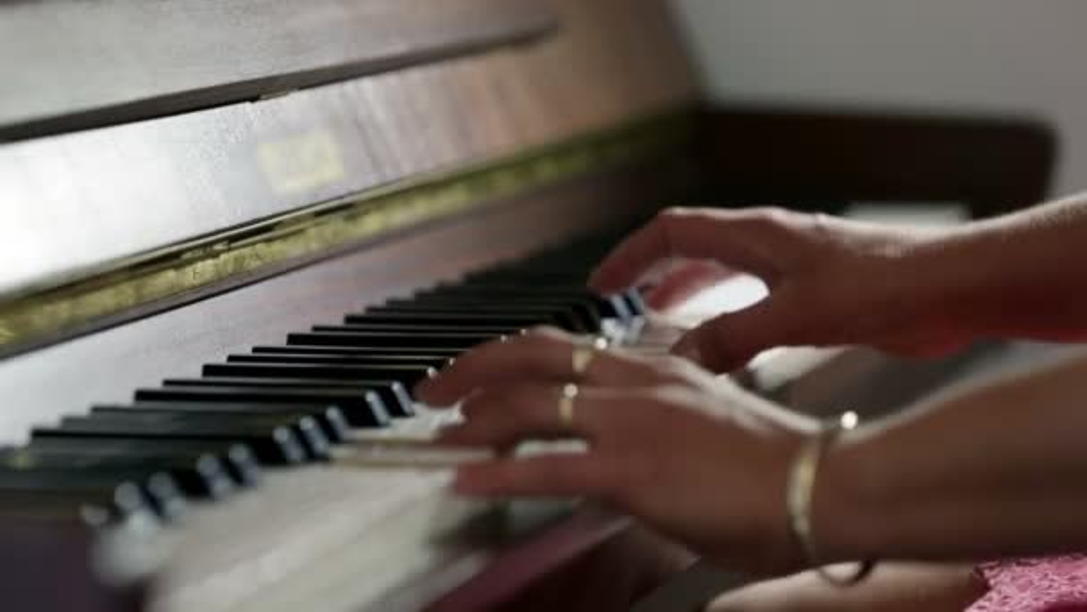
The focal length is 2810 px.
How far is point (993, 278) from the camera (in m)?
1.21
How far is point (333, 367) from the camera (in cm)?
111.8
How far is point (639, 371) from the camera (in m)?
0.99
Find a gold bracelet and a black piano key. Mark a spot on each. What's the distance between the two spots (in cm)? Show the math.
Gold bracelet: at (807, 493), depth ≈ 95.9 cm
Black piano key: at (168, 432), depth ≈ 101.3 cm
Offset across the image ≈ 22.5 cm
Depth offset = 101.3 - 95.9 = 5.4 cm
Distance = sqrt(offset across the image^2 + depth offset^2) = sqrt(22.5^2 + 5.4^2) = 23.1 cm
